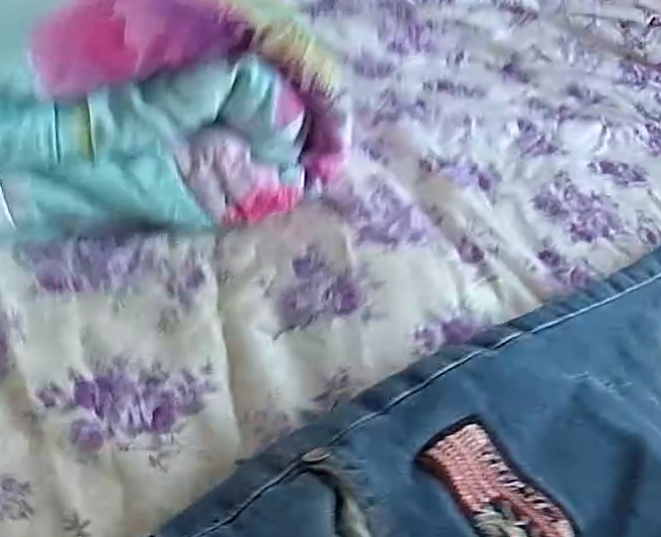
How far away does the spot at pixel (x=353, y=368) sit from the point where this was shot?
24 centimeters
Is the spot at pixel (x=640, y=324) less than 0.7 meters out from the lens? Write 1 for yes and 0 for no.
1
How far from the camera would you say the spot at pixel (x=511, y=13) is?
62 centimeters
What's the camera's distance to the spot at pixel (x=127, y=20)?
26 centimeters
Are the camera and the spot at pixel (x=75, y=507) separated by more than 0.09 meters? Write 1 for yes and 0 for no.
1
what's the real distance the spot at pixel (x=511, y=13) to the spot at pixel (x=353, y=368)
53 centimeters
